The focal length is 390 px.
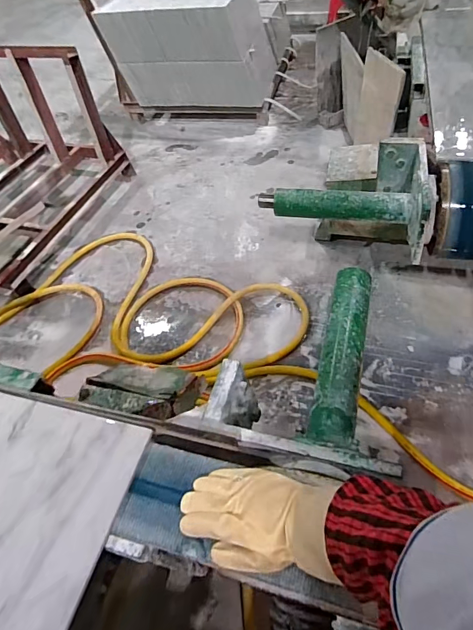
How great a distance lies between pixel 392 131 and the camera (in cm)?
150.9

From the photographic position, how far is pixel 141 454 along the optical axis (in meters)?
0.665

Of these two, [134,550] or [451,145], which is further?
[451,145]

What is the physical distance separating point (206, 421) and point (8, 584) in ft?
0.990

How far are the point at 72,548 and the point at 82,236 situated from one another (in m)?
1.723

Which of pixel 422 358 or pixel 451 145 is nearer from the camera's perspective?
pixel 451 145

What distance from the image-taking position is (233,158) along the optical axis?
2227 millimetres

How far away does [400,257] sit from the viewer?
1621 mm

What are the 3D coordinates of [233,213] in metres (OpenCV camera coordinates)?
(-0.011, -0.544, 1.976)

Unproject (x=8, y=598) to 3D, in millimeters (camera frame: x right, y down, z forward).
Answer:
(-273, 332, 603)

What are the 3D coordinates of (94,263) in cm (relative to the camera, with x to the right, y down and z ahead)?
(-66.3, -27.8, 193.7)

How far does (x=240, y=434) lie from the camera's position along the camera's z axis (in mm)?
692

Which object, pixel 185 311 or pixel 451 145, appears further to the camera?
pixel 185 311

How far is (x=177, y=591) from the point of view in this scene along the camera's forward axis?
1201 mm

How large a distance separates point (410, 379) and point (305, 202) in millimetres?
740

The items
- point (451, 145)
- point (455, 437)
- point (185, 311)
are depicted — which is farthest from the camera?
point (185, 311)

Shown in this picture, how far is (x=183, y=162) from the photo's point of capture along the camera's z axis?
90.78 inches

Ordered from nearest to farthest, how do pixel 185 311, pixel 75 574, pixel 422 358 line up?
pixel 75 574 → pixel 422 358 → pixel 185 311

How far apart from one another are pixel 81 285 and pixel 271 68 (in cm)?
179.7

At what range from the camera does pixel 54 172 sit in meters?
2.187

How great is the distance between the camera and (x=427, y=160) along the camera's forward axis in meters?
0.952

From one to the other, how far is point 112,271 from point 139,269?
12.5 centimetres

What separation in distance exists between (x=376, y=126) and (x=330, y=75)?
74.0cm
